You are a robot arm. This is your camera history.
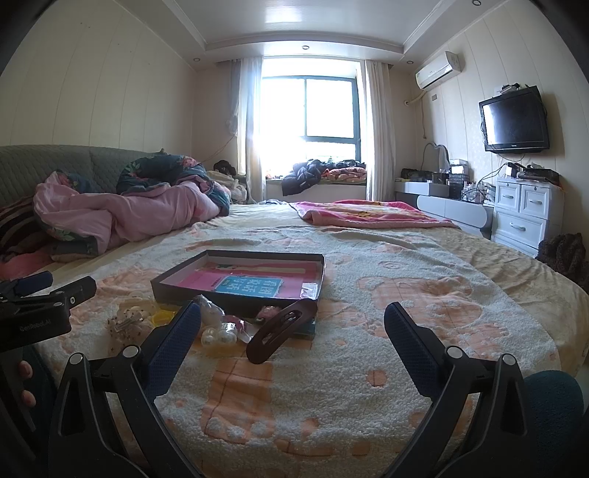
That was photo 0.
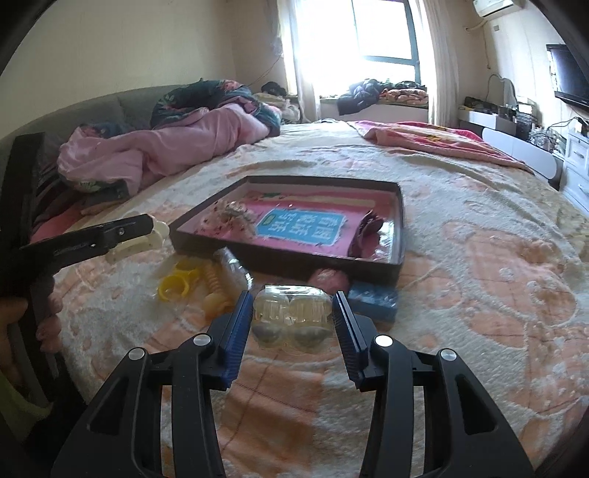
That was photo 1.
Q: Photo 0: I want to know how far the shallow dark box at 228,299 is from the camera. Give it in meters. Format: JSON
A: {"result_m": 0.32}
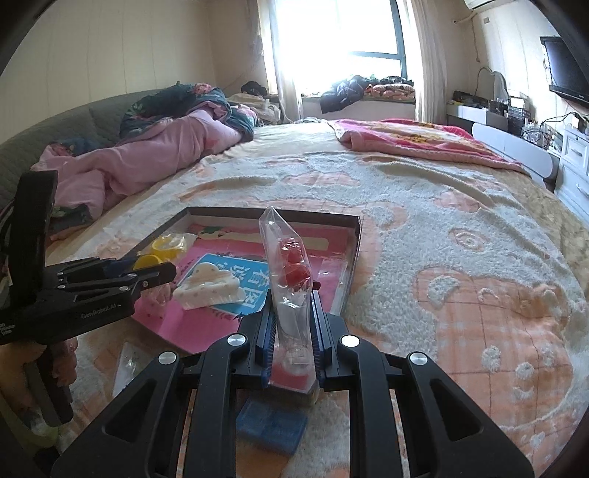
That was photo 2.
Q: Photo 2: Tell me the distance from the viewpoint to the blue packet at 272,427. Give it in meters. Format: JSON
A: {"result_m": 0.10}
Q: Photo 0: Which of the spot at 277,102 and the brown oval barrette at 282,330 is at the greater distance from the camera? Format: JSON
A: {"result": "spot at 277,102"}
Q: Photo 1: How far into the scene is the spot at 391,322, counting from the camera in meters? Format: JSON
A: {"result_m": 0.16}
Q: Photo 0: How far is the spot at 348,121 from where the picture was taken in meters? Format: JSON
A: {"result_m": 3.28}
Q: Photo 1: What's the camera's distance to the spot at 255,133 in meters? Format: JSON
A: {"result_m": 1.00}
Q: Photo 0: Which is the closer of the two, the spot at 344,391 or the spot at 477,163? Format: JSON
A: {"result": "spot at 344,391"}
